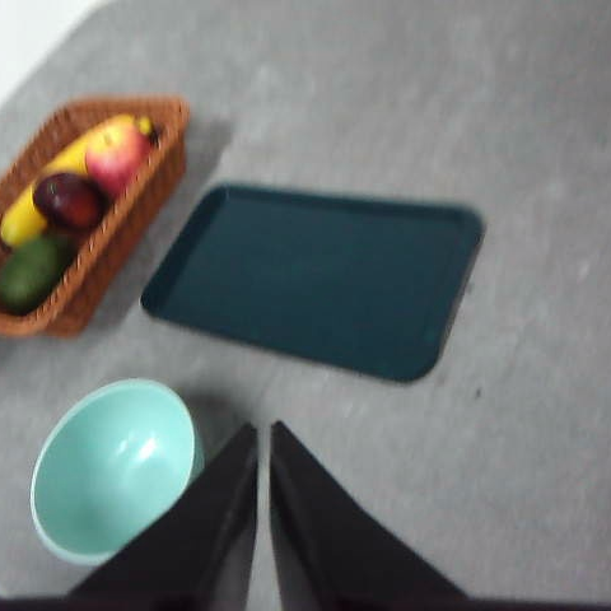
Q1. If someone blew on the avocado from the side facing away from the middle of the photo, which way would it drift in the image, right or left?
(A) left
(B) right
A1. (B)

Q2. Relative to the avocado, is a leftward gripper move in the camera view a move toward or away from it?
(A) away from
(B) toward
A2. (B)

